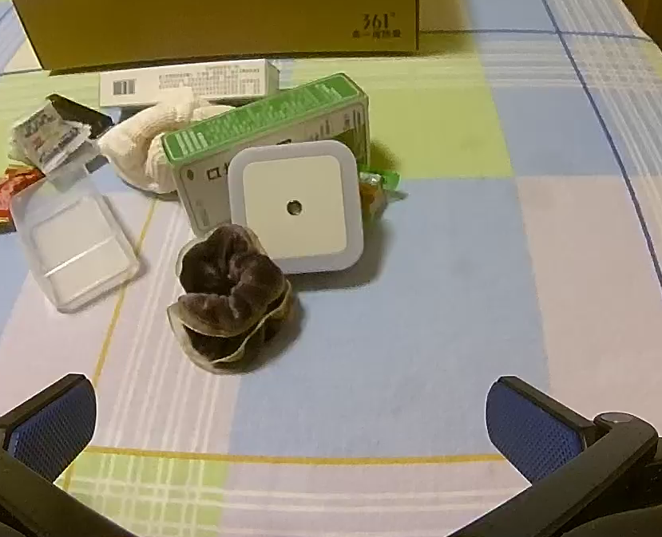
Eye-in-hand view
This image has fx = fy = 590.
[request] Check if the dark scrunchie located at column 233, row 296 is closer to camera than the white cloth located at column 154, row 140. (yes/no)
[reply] yes
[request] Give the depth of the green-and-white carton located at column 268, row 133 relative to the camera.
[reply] 31.4 centimetres
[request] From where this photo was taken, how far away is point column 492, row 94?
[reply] 40.7 centimetres
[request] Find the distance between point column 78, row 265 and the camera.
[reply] 33.7 centimetres
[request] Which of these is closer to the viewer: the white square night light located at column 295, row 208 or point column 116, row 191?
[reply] the white square night light located at column 295, row 208
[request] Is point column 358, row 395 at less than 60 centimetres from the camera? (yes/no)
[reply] yes
